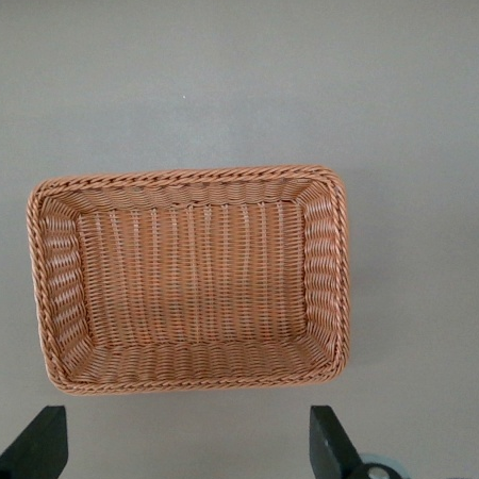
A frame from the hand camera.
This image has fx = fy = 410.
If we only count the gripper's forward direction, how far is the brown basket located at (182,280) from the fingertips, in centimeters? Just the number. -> 34.5
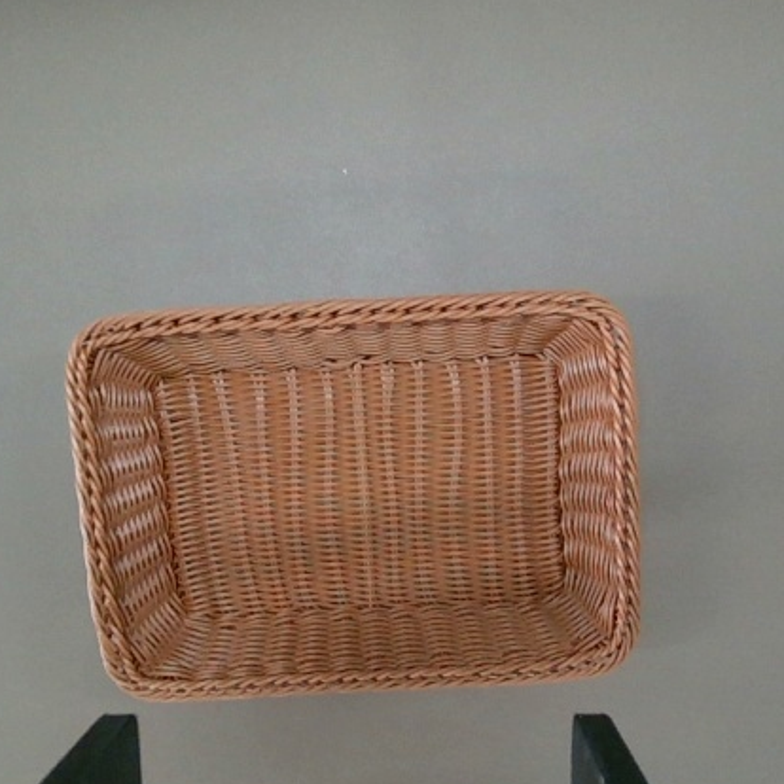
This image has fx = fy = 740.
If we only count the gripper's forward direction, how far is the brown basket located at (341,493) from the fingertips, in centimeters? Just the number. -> 34.6
